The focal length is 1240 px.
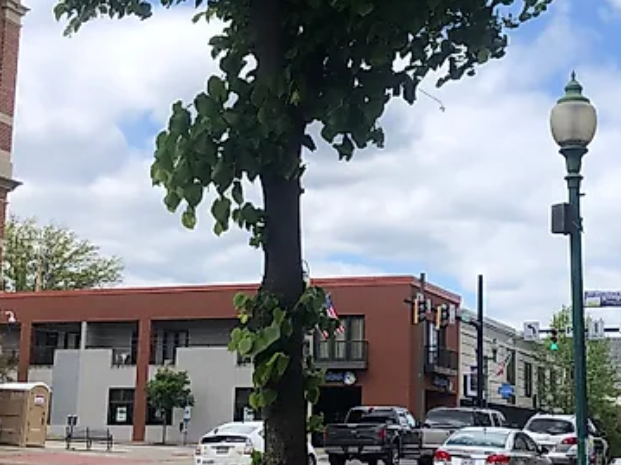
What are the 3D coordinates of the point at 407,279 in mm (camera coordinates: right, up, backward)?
(4640, -2233, -58824)

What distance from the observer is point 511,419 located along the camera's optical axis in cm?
6030

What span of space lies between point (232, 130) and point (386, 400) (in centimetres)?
5323

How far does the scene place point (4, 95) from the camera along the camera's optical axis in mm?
36535

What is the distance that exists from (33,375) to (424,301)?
22.4m

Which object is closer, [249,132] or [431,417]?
[249,132]

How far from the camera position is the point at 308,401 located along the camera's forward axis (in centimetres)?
529

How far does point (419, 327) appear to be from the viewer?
57.9 m

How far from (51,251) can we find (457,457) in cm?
5866

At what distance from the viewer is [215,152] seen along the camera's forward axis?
202 inches

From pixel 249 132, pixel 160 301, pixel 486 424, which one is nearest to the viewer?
pixel 249 132

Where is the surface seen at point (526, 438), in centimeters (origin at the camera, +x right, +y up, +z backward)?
(449, -428, -2539)

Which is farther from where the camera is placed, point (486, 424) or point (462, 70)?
point (486, 424)

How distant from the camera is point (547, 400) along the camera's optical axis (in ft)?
212

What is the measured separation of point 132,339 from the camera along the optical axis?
6417 centimetres

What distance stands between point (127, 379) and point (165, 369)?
4224mm

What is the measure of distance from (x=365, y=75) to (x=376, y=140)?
1.25ft

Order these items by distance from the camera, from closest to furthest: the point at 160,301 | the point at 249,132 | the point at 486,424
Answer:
the point at 249,132 < the point at 486,424 < the point at 160,301

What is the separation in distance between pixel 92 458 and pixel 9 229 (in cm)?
4388

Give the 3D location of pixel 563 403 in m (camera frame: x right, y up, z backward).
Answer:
(12.54, -8.50, -60.58)

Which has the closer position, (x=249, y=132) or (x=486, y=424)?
(x=249, y=132)

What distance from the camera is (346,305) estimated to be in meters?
59.2

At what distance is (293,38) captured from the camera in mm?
5395
